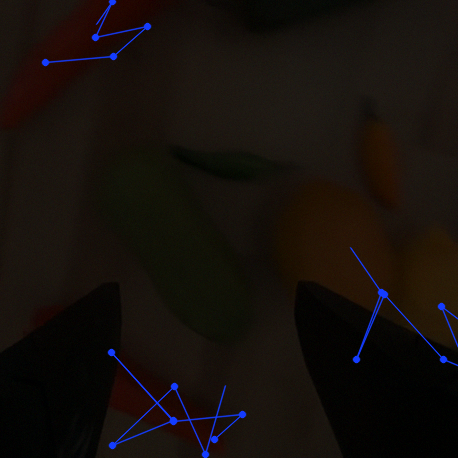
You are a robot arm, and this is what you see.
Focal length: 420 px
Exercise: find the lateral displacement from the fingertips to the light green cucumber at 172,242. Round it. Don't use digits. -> Left one centimetre.
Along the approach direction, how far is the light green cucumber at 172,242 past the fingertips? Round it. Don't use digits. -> Nine centimetres.
